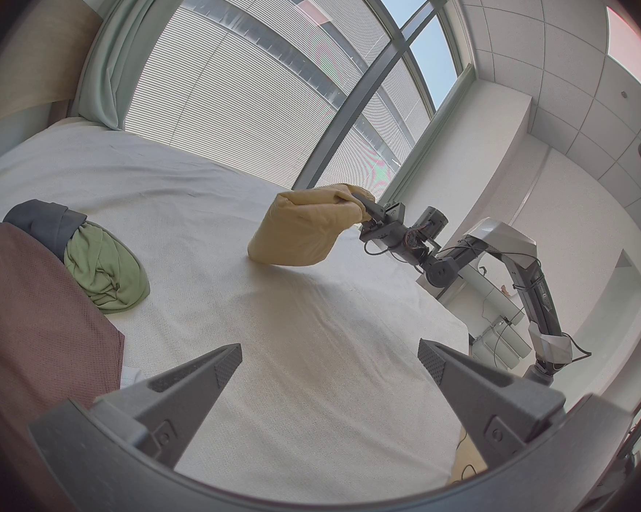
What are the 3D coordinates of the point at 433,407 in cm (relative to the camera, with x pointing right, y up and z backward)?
(23.8, -32.5, -29.6)

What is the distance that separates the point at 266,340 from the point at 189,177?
0.62m

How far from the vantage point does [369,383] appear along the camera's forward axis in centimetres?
28.9

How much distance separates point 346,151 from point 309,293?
4.775ft

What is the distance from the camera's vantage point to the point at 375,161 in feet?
5.61

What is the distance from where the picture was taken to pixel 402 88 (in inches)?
52.41

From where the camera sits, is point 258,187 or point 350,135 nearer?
point 258,187

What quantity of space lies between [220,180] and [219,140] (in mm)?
480

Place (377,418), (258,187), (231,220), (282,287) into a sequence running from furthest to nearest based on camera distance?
(258,187), (231,220), (282,287), (377,418)

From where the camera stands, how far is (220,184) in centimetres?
67.0

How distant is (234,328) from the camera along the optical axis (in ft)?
0.82

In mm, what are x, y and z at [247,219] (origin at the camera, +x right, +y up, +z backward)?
(-222, 110, -549)

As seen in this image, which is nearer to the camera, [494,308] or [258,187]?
[258,187]

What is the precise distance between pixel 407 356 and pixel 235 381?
1.297 ft

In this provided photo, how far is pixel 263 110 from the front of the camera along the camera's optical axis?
972 millimetres

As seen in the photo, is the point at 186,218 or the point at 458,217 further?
the point at 458,217

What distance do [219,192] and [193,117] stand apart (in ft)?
2.12

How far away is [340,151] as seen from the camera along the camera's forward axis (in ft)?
4.73

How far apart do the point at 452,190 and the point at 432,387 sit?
2013 mm

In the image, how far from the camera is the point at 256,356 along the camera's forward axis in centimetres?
23.4

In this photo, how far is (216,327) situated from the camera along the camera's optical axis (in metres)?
0.23

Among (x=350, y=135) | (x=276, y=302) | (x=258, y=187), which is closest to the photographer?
(x=276, y=302)

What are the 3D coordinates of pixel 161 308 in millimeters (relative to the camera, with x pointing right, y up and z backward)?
(-212, -71, -202)
